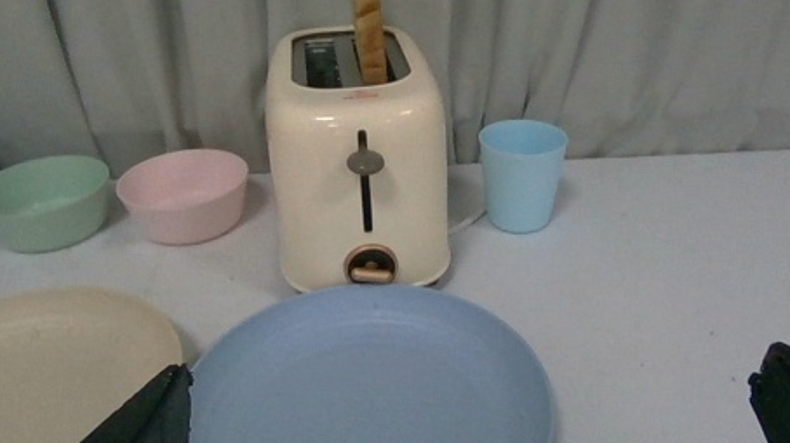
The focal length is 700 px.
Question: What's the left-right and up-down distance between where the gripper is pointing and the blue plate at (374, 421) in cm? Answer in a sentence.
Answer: In the wrist camera view, aligning the jaws with the blue plate at (374, 421) takes a move of 1.7 cm left and 25.8 cm down.

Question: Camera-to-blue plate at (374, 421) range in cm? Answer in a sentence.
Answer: The distance between the lens and the blue plate at (374, 421) is 43.1 cm.

